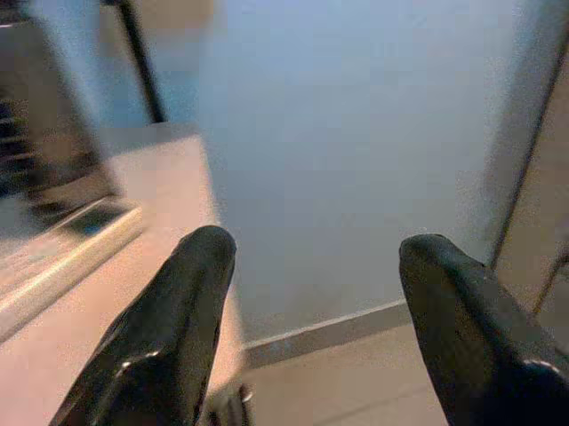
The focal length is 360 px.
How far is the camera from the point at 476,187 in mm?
834

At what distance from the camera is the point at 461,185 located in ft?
2.69

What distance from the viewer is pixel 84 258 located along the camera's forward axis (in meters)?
0.25

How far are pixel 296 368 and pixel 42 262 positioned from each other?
32.15 inches

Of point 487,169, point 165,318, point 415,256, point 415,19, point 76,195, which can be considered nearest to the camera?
point 165,318

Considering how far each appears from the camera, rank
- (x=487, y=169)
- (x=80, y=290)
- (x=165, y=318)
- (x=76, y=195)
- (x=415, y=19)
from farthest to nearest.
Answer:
(x=487, y=169) > (x=415, y=19) > (x=76, y=195) > (x=80, y=290) > (x=165, y=318)

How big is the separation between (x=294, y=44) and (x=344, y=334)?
742mm

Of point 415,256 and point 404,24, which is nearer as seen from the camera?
point 415,256

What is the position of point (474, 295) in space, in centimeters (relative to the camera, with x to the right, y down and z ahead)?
(3.5, 1.5, 6.7)

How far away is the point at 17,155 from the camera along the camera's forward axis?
0.882 ft

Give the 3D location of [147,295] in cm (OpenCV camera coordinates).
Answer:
(-2.6, 1.5, 6.6)

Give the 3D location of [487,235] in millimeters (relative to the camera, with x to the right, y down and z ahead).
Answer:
(514, 55, 924)

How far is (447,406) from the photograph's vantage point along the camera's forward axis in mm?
74

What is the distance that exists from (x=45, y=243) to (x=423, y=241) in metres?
0.27

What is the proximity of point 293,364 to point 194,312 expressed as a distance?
3.177ft

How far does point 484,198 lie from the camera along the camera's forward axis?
2.804ft

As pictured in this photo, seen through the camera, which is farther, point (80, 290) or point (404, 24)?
point (404, 24)

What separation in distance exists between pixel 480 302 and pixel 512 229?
0.97 metres

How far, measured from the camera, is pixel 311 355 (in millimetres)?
972

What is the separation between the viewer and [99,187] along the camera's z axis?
0.31 meters

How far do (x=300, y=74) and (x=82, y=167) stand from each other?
401mm

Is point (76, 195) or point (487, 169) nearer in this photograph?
point (76, 195)

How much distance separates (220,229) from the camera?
0.10 metres
